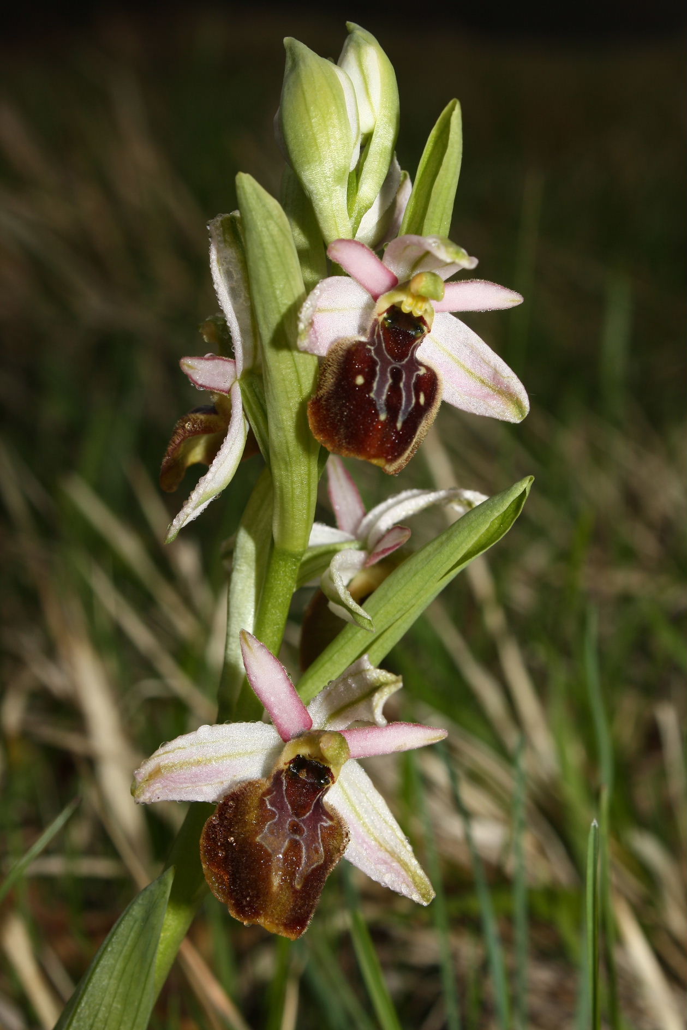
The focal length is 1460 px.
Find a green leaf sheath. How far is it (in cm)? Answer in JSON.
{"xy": [282, 363], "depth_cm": 10.6}
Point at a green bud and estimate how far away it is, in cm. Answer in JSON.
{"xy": [372, 112], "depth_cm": 11.2}
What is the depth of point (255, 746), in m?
0.11
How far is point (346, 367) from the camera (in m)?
0.10
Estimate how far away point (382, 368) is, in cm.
10.6
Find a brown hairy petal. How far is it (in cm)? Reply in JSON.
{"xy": [275, 846], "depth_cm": 10.5}
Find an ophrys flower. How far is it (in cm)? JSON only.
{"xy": [293, 792], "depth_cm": 10.7}
